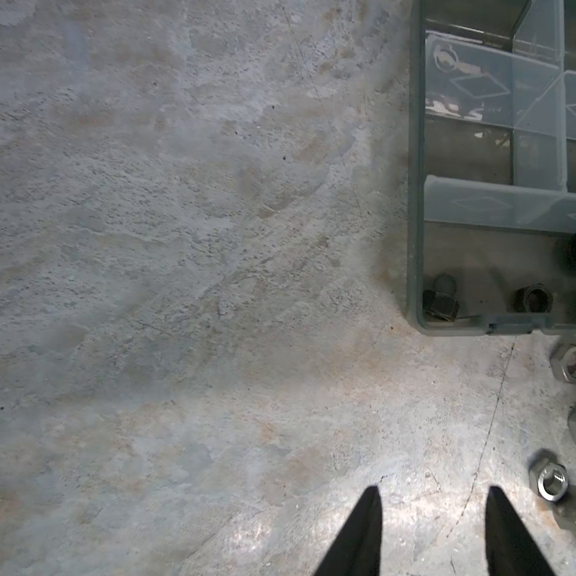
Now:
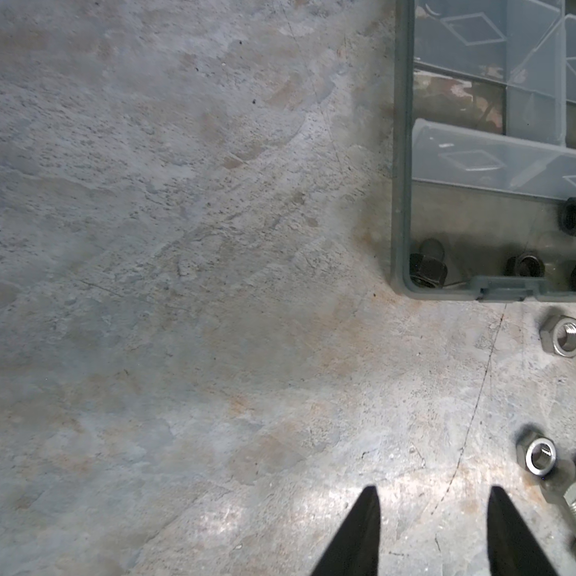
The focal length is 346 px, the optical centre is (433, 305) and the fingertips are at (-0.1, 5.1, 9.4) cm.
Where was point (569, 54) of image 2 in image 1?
[569, 102]
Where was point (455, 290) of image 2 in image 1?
[465, 325]
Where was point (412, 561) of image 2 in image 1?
out of view
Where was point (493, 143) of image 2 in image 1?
[499, 191]
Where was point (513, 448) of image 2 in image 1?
[525, 474]
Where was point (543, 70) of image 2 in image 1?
[545, 118]
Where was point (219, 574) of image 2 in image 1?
out of view
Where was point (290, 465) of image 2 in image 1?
[315, 488]
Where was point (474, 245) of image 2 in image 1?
[484, 278]
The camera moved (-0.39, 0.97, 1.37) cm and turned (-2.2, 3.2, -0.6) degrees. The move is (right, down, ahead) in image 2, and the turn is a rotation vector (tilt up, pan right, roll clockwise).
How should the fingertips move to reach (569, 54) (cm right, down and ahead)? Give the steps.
In image 1: (569, 102)
Lens distortion: small
With the camera's turn undone = (569, 102) rotated by (2.2, -3.2, 0.6) degrees = (552, 89)
Shift in y = 89 - 54 = 35 px
Pixels from centre = 89 - 305 = -216 px
Depth = (focal length · move down - pixels from centre · move ahead) / shift = (346 · 0.97 - (-216) · 1.37) / 35 = (335.62 - (-295.92)) / 35 = 631.54 / 35 = 18.0 cm
Right of the camera ≈ 7.2 cm
Down from the camera ≈ -12.3 cm
Offset = (right, down, depth) - fingertips = (7.2, -12.3, 18.0) - (-0.1, 5.1, 9.4) = (7.3, -17.4, 8.6) cm
Between the fingers? no
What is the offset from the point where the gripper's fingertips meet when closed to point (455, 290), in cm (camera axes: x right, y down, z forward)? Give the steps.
In image 1: (465, 325)
Lens distortion: small, but non-square pixels can throw off triangulation
Estimated depth ≈ 15.5 cm
Right of the camera = (x - centre x) · depth / focal length = (455 - 433) · 15.5 / 346 = 1.0 cm
Down from the camera = (y - centre y) · depth / focal length = (290 - 305) · 15.5 / 346 = -0.7 cm
Offset = (right, down, depth) - fingertips = (1.0, -0.7, 15.5) - (-0.1, 5.1, 9.4) = (1.1, -5.8, 6.1) cm
Between the fingers? no
